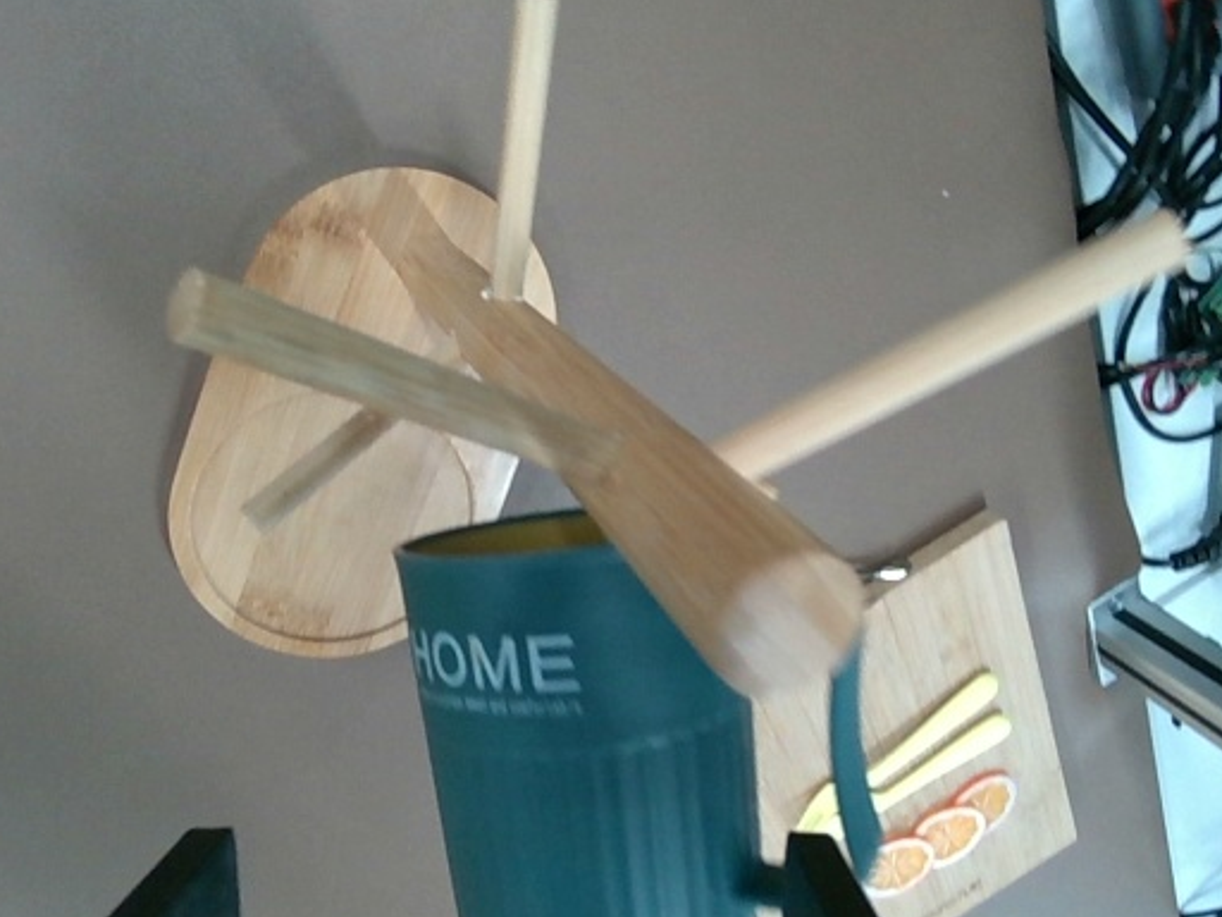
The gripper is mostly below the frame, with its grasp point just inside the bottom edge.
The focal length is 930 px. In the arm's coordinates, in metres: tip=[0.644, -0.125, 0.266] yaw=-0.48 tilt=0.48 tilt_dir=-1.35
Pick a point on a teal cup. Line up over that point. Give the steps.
Teal cup: pixel (583, 779)
Where the gripper would land: (465, 766)
Gap right in the picture: about 0.021 m
Gap up in the picture: about 0.003 m
Picture right, in the arm's axes = (cos(yaw), sin(yaw)) = (cos(-0.48), sin(-0.48)) = (0.887, -0.462)
Picture up, in the arm's axes = (-sin(yaw), cos(yaw)) = (0.462, 0.887)
Move = gap right * picture right + gap up * picture up = 0.021 * (0.887, -0.462) + 0.003 * (0.462, 0.887) = (0.020, -0.007) m
Target = tip + move = (0.644, -0.125) + (0.020, -0.007) = (0.664, -0.132) m
Distance to move = sqrt(0.020^2 + (-0.007)^2) = 0.021 m
Lined up before the move (within 0.02 m)? 0.021 >= 0.02, so no
